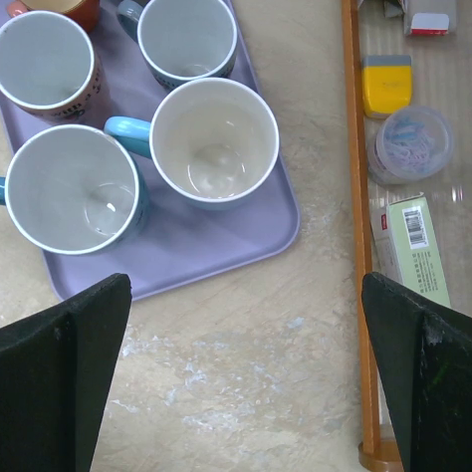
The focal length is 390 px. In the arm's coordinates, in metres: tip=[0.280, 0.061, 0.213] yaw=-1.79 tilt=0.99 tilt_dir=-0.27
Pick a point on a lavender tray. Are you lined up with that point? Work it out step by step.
Lavender tray: pixel (187, 245)
Spot straight below the gripper: (230, 276)
Error right in the picture ≈ -0.038 m
Error up in the picture ≈ 0.027 m
Picture right, in the arm's axes = (cos(yaw), sin(yaw)) = (cos(-1.79), sin(-1.79)) = (-0.217, -0.976)
Picture up, in the arm's axes = (-sin(yaw), cos(yaw)) = (0.976, -0.217)
Move = error right × picture right + error up × picture up = -0.038 × (-0.217, -0.976) + 0.027 × (0.976, -0.217) = (0.035, 0.031) m
Target = tip + move = (0.280, 0.061) + (0.035, 0.031) = (0.315, 0.092) m
Distance to move = √(0.035² + 0.031²) = 0.047 m
Lined up (within 0.02 m)? 0.047 ≥ 0.02, so no
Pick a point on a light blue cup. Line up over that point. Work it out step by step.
Light blue cup: pixel (185, 33)
Spot straight below the gripper: (230, 276)
Error right in the picture ≈ -0.037 m
Error up in the picture ≈ 0.188 m
Picture right, in the arm's axes = (cos(yaw), sin(yaw)) = (cos(-1.79), sin(-1.79)) = (-0.217, -0.976)
Picture up, in the arm's axes = (-sin(yaw), cos(yaw)) = (0.976, -0.217)
Move = error right × picture right + error up × picture up = -0.037 × (-0.217, -0.976) + 0.188 × (0.976, -0.217) = (0.192, -0.005) m
Target = tip + move = (0.280, 0.061) + (0.192, -0.005) = (0.472, 0.056) m
Distance to move = √(0.192² + (-0.005)²) = 0.192 m
Lined up already (within 0.02 m)? 0.192 ≥ 0.02, so no
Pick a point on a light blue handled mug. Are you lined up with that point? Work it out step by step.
Light blue handled mug: pixel (73, 192)
Spot straight below the gripper: (230, 276)
Error right in the picture ≈ -0.123 m
Error up in the picture ≈ 0.065 m
Picture right, in the arm's axes = (cos(yaw), sin(yaw)) = (cos(-1.79), sin(-1.79)) = (-0.217, -0.976)
Picture up, in the arm's axes = (-sin(yaw), cos(yaw)) = (0.976, -0.217)
Move = error right × picture right + error up × picture up = -0.123 × (-0.217, -0.976) + 0.065 × (0.976, -0.217) = (0.090, 0.106) m
Target = tip + move = (0.280, 0.061) + (0.090, 0.106) = (0.370, 0.167) m
Distance to move = √(0.090² + 0.106²) = 0.139 m
Lined up (within 0.02 m)? 0.139 ≥ 0.02, so no
